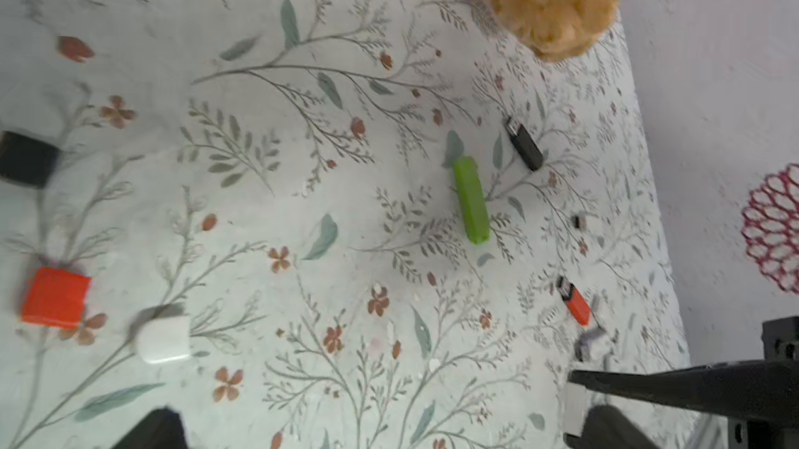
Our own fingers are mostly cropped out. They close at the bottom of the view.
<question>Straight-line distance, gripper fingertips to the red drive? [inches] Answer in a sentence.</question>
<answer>The fingertips are 14.9 inches from the red drive.</answer>
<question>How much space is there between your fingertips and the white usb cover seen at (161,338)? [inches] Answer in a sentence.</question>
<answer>The fingertips are 5.2 inches from the white usb cover seen at (161,338).</answer>
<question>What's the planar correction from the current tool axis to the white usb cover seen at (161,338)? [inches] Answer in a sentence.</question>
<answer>Aligning the claw with the white usb cover seen at (161,338) in the gripper frame takes 3.6 inches left and 2.2 inches down.</answer>
